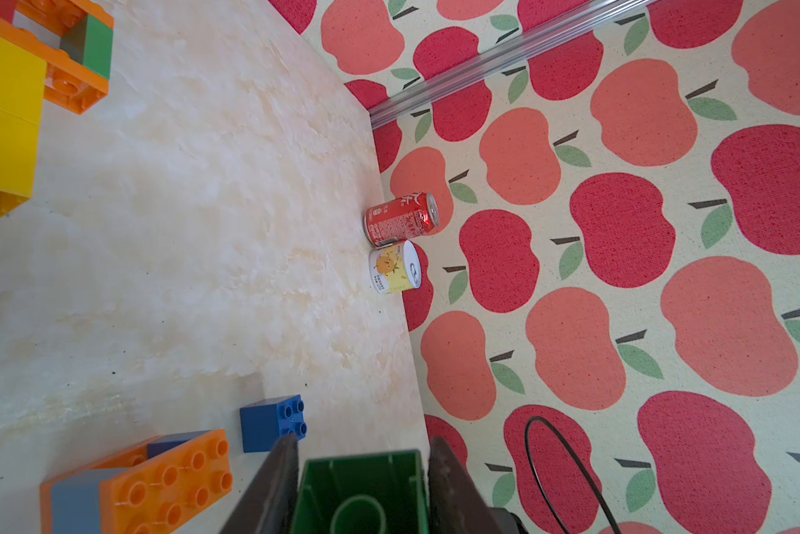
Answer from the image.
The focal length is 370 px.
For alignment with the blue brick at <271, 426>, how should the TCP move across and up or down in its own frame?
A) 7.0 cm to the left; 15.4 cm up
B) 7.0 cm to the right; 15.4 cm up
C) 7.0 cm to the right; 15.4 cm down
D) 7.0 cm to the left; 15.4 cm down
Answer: D
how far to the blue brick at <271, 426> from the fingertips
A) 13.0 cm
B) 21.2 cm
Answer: B
